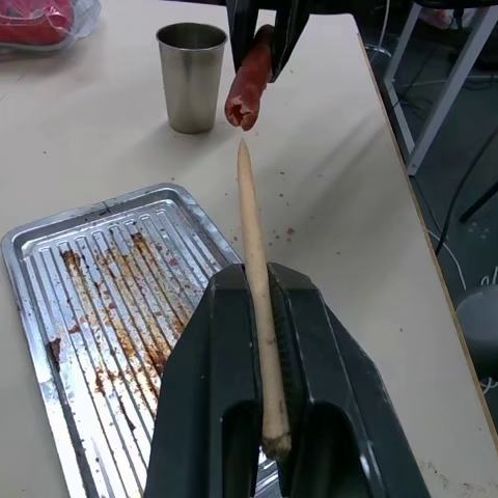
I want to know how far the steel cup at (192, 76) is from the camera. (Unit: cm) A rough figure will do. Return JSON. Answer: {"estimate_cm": 35}
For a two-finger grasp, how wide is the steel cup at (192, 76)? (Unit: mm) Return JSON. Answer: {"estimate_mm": 51}
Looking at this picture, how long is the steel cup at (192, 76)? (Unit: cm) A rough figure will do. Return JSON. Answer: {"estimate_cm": 10}
